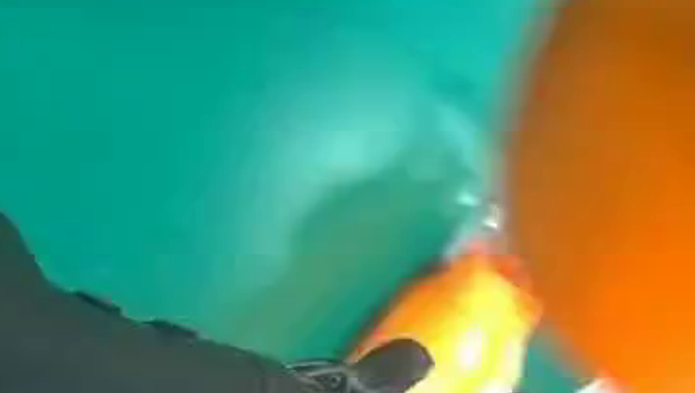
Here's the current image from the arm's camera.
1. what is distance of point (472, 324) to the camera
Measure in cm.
Depth: 39.8 centimeters.
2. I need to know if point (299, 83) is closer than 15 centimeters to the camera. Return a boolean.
false
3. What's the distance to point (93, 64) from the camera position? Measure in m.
0.241 meters from the camera.
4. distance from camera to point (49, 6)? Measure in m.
Depth: 0.222 meters.
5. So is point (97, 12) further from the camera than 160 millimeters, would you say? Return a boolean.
true
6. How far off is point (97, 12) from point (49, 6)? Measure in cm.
Close to 1.2 centimeters.
